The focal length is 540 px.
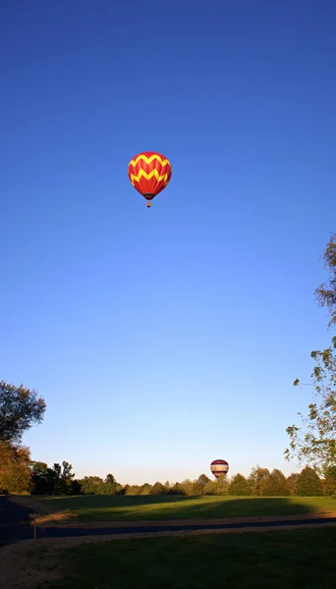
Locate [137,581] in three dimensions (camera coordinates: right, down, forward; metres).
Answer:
(-0.94, 8.72, 16.27)

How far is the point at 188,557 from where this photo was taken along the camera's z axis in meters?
20.0

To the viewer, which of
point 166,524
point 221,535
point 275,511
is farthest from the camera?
point 275,511

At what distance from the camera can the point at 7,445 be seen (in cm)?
5938

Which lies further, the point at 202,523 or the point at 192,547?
the point at 202,523

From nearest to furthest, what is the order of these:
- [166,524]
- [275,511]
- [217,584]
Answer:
[217,584] → [166,524] → [275,511]

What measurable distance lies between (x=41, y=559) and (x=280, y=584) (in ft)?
31.3

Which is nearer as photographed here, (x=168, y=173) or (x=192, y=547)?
(x=192, y=547)

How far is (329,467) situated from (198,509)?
25.7 meters

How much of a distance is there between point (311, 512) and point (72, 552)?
71.8ft

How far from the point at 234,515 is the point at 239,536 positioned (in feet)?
40.8

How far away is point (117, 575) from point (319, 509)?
87.2ft

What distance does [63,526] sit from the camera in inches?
1250

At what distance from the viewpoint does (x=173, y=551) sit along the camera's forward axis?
21344 millimetres

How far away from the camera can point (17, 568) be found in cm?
1830

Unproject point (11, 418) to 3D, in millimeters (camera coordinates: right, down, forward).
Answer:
(-16567, 13139, 56656)

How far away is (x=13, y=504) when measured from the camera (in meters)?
50.7

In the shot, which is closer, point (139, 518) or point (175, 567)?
point (175, 567)

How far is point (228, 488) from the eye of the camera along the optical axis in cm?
7969

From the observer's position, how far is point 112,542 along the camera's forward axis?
24.2m

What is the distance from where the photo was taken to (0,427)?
5628 centimetres

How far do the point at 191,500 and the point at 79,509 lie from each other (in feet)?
52.5

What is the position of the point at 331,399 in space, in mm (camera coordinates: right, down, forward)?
(5809, 3716, 19031)
